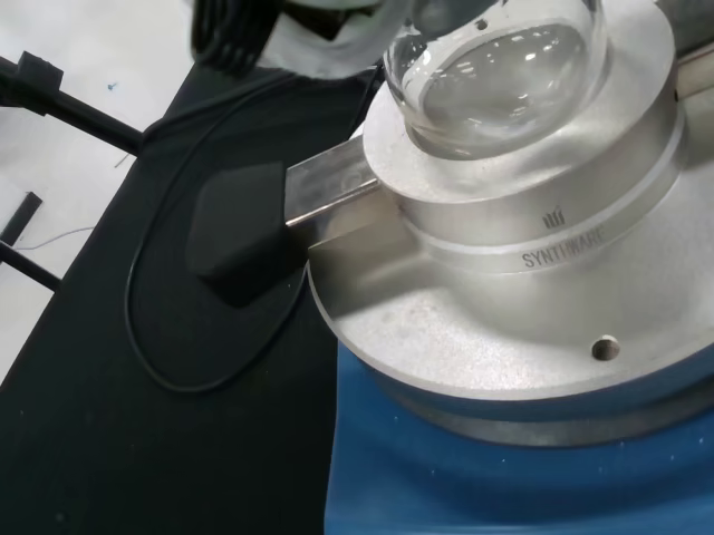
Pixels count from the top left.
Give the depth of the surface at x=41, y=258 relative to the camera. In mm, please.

Its depth is about 2138 millimeters.

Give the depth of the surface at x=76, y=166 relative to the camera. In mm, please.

Its depth is about 2415 millimeters.

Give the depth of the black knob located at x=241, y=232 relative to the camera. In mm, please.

Its depth is about 190 millimeters.

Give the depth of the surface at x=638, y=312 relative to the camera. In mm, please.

Its depth is about 147 millimeters.

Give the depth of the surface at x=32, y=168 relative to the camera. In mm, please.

Its depth is about 2576 millimeters.

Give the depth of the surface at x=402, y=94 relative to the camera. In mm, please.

Its depth is about 172 millimeters.

